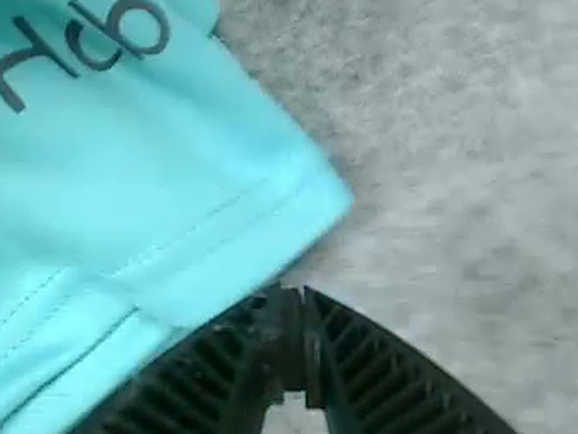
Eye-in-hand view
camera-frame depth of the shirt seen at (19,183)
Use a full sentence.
From the look of it, the shirt seen at (19,183) is 18.4 centimeters from the camera.

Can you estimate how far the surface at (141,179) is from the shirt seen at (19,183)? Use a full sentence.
The segment joining the shirt seen at (19,183) and the surface at (141,179) has a length of 2.7 centimeters.

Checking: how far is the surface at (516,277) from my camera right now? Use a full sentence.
The distance between the lens and the surface at (516,277) is 21.2 centimeters.

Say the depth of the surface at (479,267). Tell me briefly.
The camera depth at the surface at (479,267) is 20.9 centimeters.

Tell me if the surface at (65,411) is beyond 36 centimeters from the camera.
No.

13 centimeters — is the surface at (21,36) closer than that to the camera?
No.

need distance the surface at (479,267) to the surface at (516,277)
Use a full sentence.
From the surface at (479,267) to the surface at (516,277) it is 1.2 centimeters.

